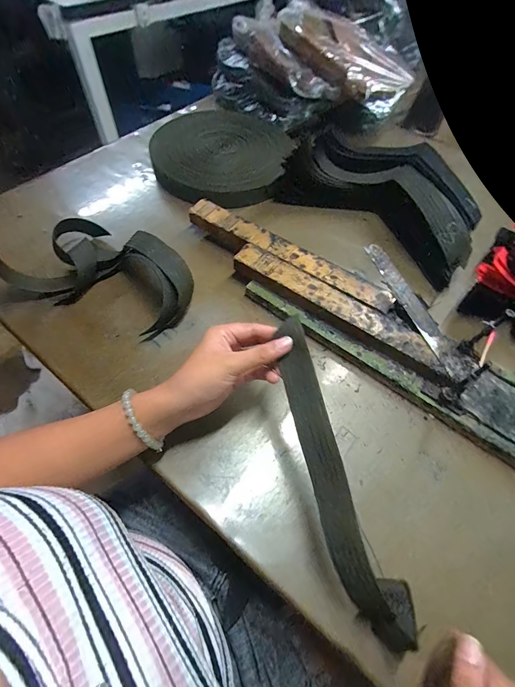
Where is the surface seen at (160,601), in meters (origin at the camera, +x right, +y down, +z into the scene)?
(-0.060, 0.161, 0.202)

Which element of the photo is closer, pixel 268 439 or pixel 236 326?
pixel 236 326

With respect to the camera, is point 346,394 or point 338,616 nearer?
point 338,616

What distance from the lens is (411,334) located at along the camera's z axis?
0.396 m

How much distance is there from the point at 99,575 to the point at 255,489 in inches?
6.93

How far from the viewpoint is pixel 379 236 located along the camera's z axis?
54.9 cm

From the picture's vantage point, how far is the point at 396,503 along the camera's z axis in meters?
0.333

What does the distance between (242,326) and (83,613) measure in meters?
0.224

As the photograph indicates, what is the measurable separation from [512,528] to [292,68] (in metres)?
0.775

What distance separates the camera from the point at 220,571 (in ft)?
1.286

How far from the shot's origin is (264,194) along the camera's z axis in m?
0.562

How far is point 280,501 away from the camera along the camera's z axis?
1.077 feet

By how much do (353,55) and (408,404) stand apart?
0.677 metres

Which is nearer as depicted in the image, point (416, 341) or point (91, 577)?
point (91, 577)

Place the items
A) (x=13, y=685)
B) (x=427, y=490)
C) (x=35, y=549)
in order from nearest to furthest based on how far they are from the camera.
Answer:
(x=13, y=685)
(x=35, y=549)
(x=427, y=490)

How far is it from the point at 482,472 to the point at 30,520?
415 mm

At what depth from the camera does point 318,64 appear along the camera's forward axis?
0.608 m

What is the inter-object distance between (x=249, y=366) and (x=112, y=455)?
15.3cm

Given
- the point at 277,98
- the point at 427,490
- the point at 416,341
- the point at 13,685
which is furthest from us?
the point at 277,98

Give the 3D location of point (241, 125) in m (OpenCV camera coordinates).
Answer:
(-0.036, -0.479, 0.708)

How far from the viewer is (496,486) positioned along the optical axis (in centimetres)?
34.8

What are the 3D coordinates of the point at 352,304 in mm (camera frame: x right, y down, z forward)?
(121, -50, 410)

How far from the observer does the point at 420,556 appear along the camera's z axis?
0.308m
